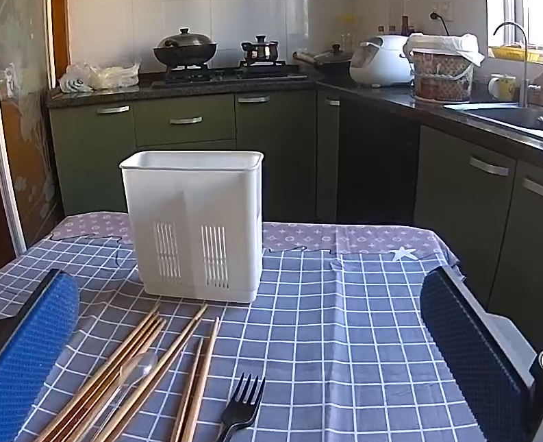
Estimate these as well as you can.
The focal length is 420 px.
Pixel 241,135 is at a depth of 195.3 centimetres.
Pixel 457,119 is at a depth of 99.0 centimetres.
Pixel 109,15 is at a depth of 202.0 centimetres.
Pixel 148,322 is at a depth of 42.5 centimetres.
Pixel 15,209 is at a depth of 128.4 centimetres.
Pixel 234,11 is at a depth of 218.3 centimetres.
